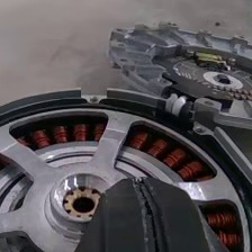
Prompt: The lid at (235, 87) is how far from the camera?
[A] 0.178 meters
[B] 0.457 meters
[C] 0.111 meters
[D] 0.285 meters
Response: A

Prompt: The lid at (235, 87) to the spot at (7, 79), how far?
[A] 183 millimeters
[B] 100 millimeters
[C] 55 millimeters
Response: B

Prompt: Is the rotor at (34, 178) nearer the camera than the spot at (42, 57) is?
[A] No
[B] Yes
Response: B

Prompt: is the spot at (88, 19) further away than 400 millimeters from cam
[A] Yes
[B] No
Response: B

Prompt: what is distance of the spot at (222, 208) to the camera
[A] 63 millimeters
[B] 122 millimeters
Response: B

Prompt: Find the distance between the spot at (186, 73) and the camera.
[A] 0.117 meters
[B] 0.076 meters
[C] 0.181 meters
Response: C

